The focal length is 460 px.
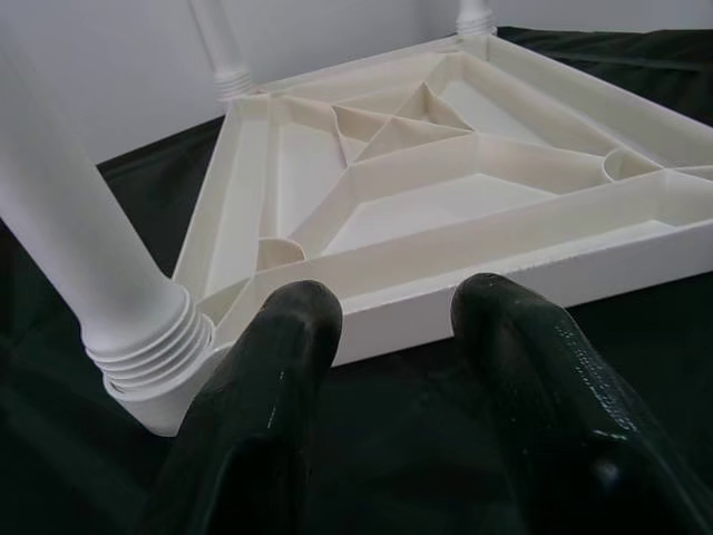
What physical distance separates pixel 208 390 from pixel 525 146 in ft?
0.750

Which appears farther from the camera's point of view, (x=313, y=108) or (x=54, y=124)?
(x=313, y=108)

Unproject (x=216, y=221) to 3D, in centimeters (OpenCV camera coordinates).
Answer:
(-9.0, -2.9, 28.2)

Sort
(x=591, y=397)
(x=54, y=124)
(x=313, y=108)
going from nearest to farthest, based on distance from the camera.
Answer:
(x=591, y=397), (x=54, y=124), (x=313, y=108)

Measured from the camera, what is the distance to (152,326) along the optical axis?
0.519ft

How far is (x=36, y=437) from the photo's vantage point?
0.653 feet

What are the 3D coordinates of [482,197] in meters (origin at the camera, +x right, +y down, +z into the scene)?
(0.070, -0.040, 0.260)

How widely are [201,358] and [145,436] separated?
5.2 cm

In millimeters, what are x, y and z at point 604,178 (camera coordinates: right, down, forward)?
(117, -43, 218)

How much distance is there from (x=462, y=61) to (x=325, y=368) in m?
0.415

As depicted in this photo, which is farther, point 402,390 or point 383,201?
point 383,201

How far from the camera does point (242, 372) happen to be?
2.57 inches

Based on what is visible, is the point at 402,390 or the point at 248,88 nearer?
the point at 402,390

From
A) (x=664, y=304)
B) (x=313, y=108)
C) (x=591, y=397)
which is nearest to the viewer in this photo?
(x=591, y=397)

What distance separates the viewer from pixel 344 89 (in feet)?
1.437

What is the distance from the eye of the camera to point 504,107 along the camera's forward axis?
0.360 meters

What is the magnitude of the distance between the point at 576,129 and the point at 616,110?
28mm

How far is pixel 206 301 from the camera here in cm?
18.4

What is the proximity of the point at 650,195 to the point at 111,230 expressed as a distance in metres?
0.220

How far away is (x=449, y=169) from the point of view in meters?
0.276

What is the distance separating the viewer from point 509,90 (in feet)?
1.154

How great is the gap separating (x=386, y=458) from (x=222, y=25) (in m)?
0.445

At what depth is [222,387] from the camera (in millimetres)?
64
